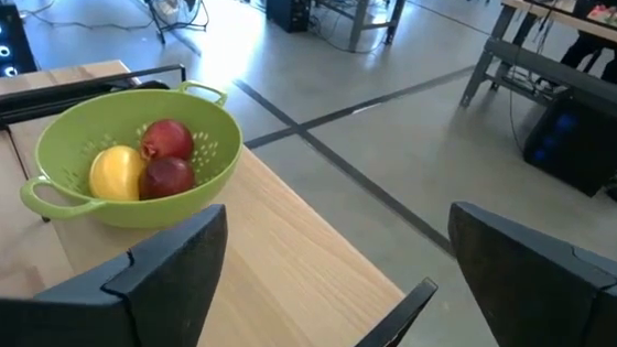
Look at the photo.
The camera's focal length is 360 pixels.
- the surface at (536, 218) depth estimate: 1.95 m.
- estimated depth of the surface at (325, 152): 2.14 m.
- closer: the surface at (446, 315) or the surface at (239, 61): The surface at (446, 315).
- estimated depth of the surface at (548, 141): 2.20 m.
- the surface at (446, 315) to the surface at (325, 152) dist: 1.09 m.
